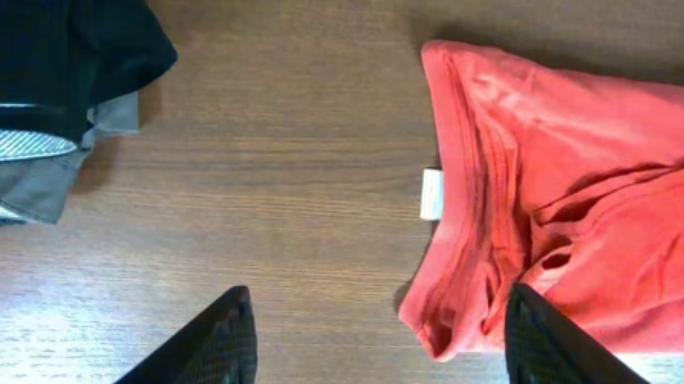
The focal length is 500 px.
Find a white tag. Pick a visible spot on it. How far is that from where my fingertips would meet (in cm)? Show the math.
Where the fingertips would meet: pixel (379, 310), depth ≈ 9.5 cm
White tag: pixel (432, 196), depth ≈ 33.4 cm
Ahead = object depth - fingertip depth = 33.4 - 9.5 = 23.9 cm
Right of the fingertips ≈ 3.3 cm
Down from the fingertips ≈ 0.7 cm
Total distance = sqrt(ahead^2 + right^2 + down^2) = sqrt(23.9^2 + 3.3^2 + 0.7^2) = 24.1 cm
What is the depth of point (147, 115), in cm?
32.0
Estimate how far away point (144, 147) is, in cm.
32.3
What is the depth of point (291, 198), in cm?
33.1
